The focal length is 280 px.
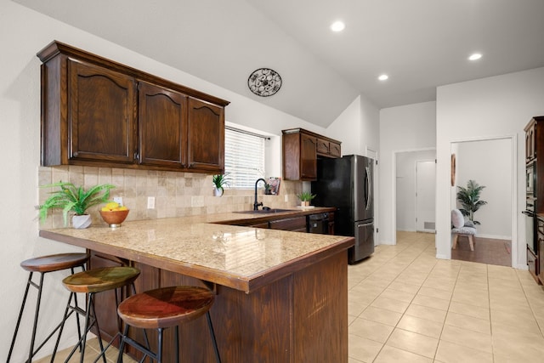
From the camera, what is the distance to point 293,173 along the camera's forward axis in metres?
4.39

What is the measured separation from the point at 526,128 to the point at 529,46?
115cm

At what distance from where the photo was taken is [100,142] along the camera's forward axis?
6.84 ft

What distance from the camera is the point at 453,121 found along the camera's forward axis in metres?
4.92

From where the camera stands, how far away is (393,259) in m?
4.82

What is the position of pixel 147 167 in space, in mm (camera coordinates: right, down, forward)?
(-1066, -116, 2412)

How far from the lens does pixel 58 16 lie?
6.93 feet

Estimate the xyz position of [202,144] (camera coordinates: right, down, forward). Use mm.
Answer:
(-706, -381, 2869)

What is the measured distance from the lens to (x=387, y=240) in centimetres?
618

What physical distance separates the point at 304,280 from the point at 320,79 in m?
3.79

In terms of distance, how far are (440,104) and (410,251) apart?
2.77 meters

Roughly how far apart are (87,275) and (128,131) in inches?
45.3

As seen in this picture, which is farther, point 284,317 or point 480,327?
point 480,327

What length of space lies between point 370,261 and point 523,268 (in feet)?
7.22

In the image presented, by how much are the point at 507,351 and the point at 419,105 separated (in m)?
5.02

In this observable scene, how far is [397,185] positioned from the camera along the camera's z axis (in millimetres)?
7988

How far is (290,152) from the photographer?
14.5ft

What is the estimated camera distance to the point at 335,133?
5691 mm

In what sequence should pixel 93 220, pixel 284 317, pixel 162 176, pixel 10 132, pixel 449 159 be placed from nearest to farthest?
pixel 284 317 < pixel 10 132 < pixel 93 220 < pixel 162 176 < pixel 449 159

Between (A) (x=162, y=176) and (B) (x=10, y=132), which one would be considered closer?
(B) (x=10, y=132)

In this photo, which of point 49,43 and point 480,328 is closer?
point 49,43

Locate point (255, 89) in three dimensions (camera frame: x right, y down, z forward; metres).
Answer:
(-0.22, -1.22, 3.76)

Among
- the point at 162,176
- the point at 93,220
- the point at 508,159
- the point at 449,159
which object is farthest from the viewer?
the point at 508,159
